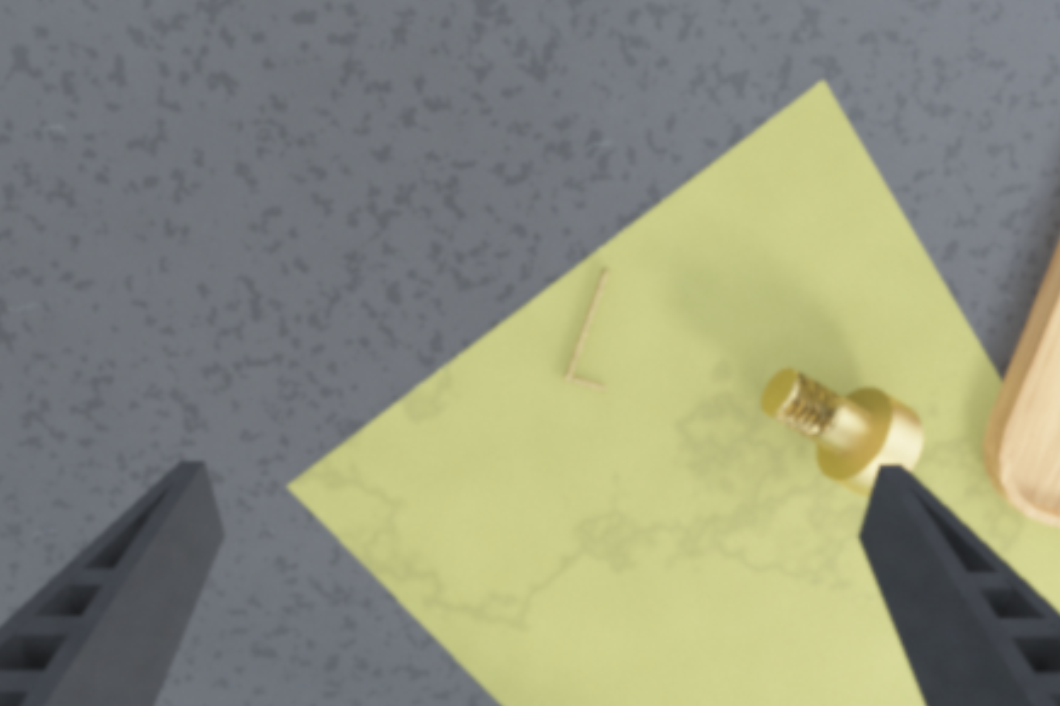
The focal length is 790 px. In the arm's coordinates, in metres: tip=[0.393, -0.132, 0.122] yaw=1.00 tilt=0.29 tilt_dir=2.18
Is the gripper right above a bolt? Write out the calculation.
Bolt: pixel (845, 428)
Where the gripper would land: (490, 276)
Error right in the picture: about 0.124 m
Error up in the picture: about -0.051 m
Picture right, in the arm's axes = (cos(yaw), sin(yaw)) = (cos(1.00), sin(1.00)) = (0.540, 0.841)
Picture up, in the arm's axes = (-sin(yaw), cos(yaw)) = (-0.841, 0.540)
Move = error right * picture right + error up * picture up = 0.124 * (0.540, 0.841) + (-0.051) * (-0.841, 0.540) = (0.110, 0.077) m
Target = tip + move = (0.393, -0.132) + (0.110, 0.077) = (0.503, -0.055) m
Distance to move = sqrt(0.110^2 + 0.077^2) = 0.134 m
Lined up (within 0.02 m)? 0.134 >= 0.02, so no
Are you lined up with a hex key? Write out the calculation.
Hex key: pixel (583, 338)
Where the gripper would land: (490, 276)
Error right in the picture: about 0.034 m
Error up in the picture: about -0.023 m
Picture right, in the arm's axes = (cos(yaw), sin(yaw)) = (cos(1.00), sin(1.00)) = (0.540, 0.841)
Picture up, in the arm's axes = (-sin(yaw), cos(yaw)) = (-0.841, 0.540)
Move = error right * picture right + error up * picture up = 0.034 * (0.540, 0.841) + (-0.023) * (-0.841, 0.540) = (0.038, 0.016) m
Target = tip + move = (0.393, -0.132) + (0.038, 0.016) = (0.431, -0.116) m
Distance to move = sqrt(0.038^2 + 0.016^2) = 0.041 m
Lined up (within 0.02 m)? 0.041 >= 0.02, so no
